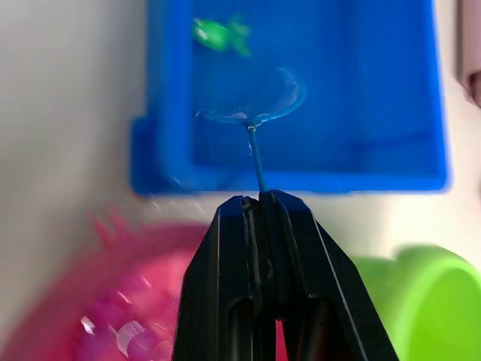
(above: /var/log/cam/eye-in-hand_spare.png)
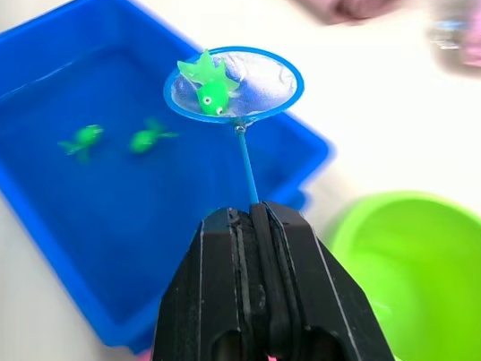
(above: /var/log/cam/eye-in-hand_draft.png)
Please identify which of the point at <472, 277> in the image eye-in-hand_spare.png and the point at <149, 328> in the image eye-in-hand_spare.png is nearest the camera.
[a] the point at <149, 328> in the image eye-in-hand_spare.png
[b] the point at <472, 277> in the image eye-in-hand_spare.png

a

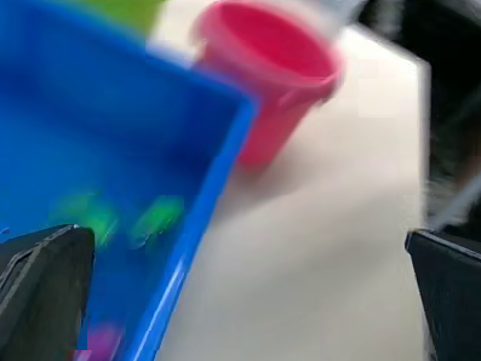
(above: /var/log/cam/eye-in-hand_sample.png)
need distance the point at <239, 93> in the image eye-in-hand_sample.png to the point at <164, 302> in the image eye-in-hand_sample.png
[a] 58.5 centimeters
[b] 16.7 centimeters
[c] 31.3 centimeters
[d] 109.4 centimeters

b

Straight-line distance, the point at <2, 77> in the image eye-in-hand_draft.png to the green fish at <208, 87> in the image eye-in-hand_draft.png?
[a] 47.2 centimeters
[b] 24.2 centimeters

b

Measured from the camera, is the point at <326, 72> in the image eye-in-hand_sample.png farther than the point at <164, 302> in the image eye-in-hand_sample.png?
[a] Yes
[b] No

a

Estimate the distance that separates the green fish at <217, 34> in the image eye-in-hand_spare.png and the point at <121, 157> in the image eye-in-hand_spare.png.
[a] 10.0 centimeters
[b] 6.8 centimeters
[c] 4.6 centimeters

a

